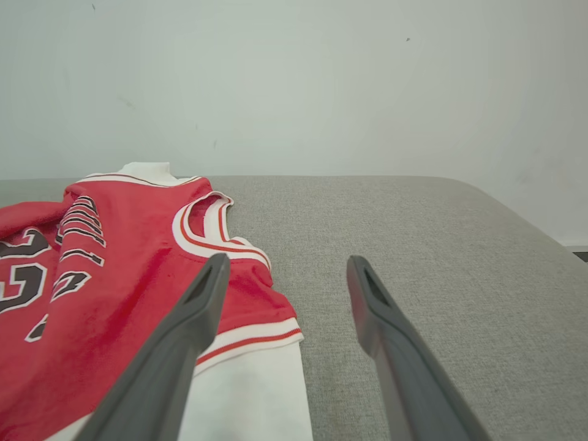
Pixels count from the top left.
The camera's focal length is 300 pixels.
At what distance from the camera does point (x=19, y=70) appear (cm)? 52.3cm
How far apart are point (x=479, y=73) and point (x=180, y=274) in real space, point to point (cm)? 66.4cm
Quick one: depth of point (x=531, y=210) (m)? 0.763m
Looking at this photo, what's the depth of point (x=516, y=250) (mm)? 301mm
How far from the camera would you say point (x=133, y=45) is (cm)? 52.0cm
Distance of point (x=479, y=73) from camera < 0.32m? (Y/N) N
